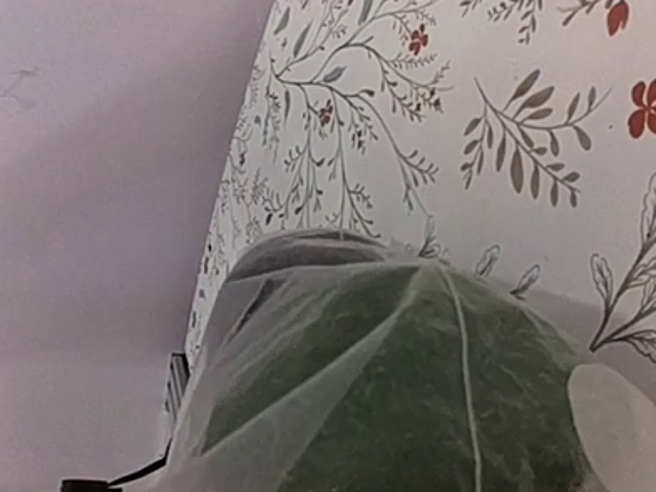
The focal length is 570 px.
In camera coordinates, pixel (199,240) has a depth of 59.7 cm.
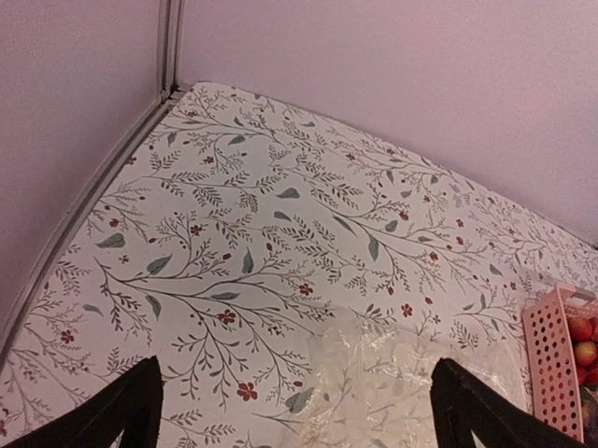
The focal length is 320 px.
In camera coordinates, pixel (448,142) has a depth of 53.9 cm.
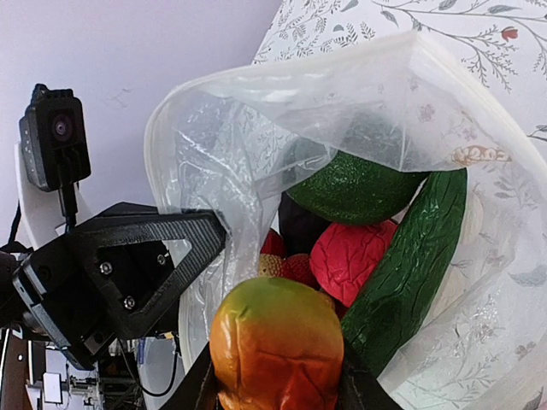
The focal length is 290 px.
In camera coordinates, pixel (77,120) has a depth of 13.6 cm.
